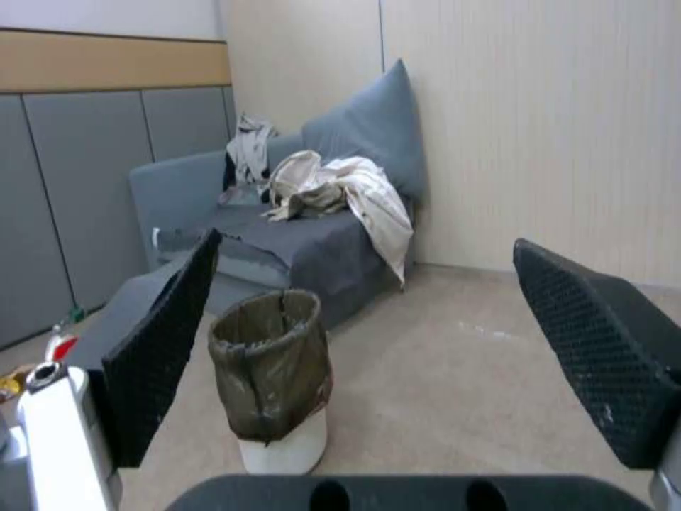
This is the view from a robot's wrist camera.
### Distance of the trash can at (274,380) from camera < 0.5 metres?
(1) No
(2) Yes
(1) No

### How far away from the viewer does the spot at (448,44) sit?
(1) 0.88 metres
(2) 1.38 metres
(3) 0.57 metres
(2) 1.38 metres

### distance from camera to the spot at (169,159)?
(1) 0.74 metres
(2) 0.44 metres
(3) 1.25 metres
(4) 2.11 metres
(4) 2.11 metres

